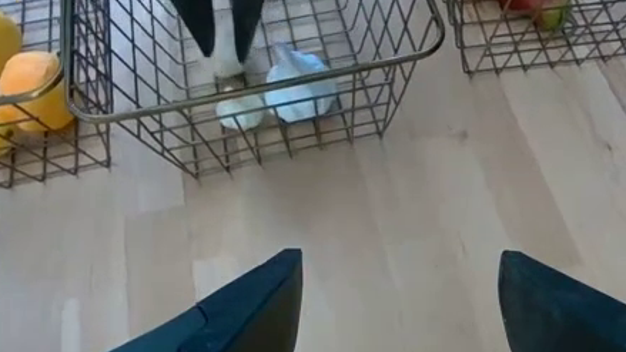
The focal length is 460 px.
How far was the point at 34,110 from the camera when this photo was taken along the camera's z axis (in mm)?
370

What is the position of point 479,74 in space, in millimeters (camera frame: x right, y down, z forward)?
(146, -89, 391)

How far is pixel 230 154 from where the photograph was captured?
0.38 meters

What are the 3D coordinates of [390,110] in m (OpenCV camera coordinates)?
(0.065, -0.055, 0.383)

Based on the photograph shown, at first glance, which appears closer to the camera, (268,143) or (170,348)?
(170,348)

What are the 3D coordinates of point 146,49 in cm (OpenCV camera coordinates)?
(-14.8, -11.4, 43.2)

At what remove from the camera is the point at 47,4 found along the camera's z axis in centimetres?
46.8

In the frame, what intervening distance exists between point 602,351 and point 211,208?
1.048 feet

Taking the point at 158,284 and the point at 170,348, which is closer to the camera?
the point at 170,348

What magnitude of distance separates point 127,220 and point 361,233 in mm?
176

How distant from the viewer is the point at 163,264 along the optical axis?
0.34 m

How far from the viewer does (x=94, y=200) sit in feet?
1.22

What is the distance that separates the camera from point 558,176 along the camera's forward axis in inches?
13.54

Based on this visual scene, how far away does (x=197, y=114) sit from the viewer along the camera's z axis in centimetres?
39.8

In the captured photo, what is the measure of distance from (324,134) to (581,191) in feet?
0.68

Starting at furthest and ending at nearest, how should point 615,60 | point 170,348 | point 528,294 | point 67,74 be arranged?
point 615,60 → point 67,74 → point 528,294 → point 170,348

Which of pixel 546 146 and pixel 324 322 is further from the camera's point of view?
pixel 546 146

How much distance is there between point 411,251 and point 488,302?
0.210 feet

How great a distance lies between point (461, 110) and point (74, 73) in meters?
0.28

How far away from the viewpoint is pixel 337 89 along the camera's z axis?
39.5 cm

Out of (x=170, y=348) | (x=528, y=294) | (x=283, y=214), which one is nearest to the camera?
(x=170, y=348)

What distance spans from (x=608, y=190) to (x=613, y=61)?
0.427 feet

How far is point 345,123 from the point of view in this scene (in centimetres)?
37.9
